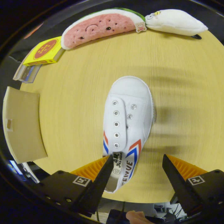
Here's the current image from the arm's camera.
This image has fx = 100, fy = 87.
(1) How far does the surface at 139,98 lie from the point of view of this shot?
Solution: about 14.8 cm
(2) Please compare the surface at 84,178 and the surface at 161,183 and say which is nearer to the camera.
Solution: the surface at 84,178
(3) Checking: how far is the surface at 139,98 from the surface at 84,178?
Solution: about 14.1 cm
